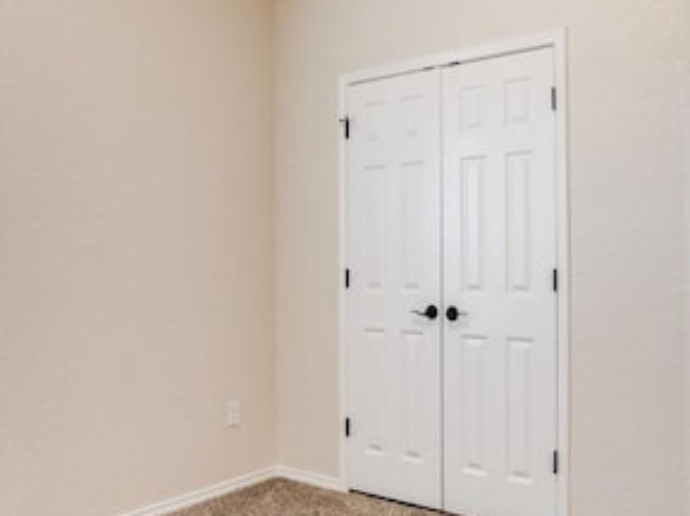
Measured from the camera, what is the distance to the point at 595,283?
8.77 ft

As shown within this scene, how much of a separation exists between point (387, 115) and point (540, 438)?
5.53 ft

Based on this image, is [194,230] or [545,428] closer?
[545,428]

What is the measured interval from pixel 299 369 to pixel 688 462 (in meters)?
2.00

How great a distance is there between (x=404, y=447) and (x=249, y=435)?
897mm

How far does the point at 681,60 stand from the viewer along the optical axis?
249 centimetres

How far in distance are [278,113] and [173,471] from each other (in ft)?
6.46

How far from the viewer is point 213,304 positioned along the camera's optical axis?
11.4 ft

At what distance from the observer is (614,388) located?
263cm

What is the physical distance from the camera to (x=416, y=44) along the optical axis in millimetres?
3224

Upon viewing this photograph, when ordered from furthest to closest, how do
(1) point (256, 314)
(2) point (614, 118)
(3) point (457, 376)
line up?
(1) point (256, 314)
(3) point (457, 376)
(2) point (614, 118)

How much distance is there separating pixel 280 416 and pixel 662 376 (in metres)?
2.08

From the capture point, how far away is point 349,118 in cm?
348

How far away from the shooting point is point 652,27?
8.36 ft

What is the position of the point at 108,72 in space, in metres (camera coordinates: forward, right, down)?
(3.03, -1.03, -0.82)

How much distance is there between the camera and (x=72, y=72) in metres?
2.90

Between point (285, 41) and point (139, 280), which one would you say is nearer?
point (139, 280)

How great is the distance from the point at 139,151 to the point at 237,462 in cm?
168

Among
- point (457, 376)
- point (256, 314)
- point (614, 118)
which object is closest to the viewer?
point (614, 118)

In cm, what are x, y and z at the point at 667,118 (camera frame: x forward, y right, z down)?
(251, 125, -54)

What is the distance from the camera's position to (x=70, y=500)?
9.50 feet

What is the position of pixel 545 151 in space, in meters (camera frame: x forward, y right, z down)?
(2.80, 0.86, -0.45)
